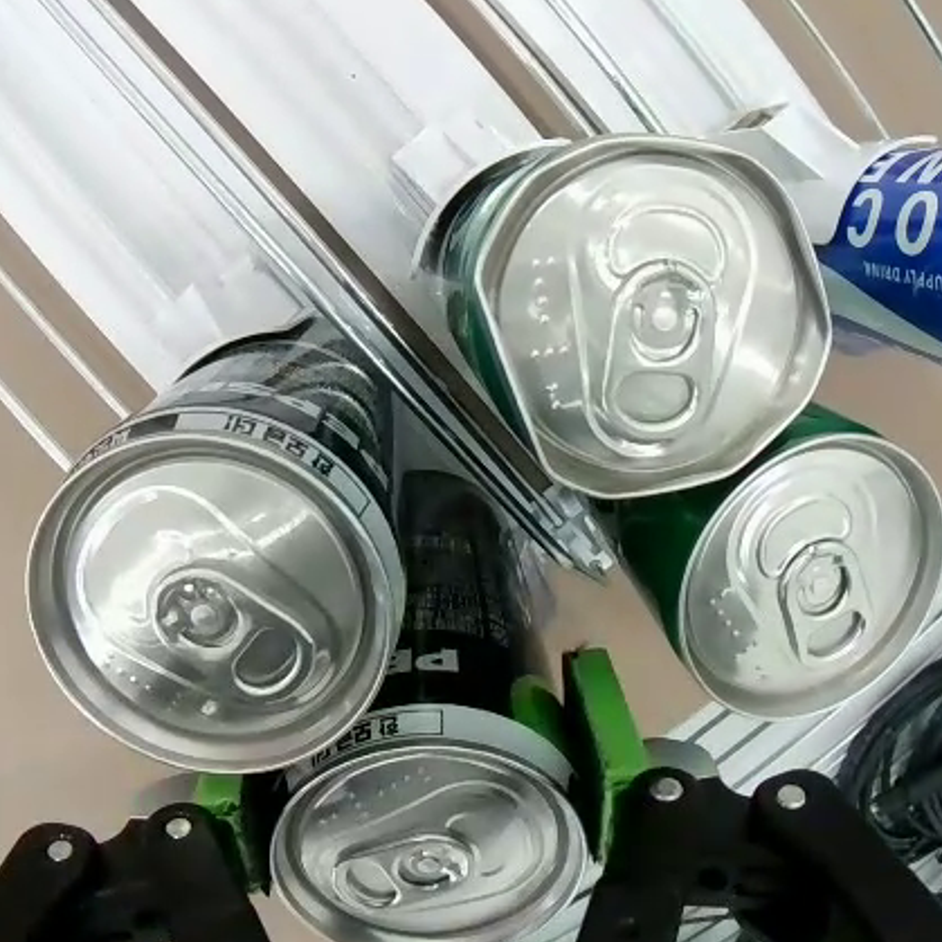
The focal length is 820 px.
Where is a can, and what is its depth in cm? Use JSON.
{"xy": [216, 574], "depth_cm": 10.5}
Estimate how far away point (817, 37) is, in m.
0.225
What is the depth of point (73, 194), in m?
0.217
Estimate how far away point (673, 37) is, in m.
0.217
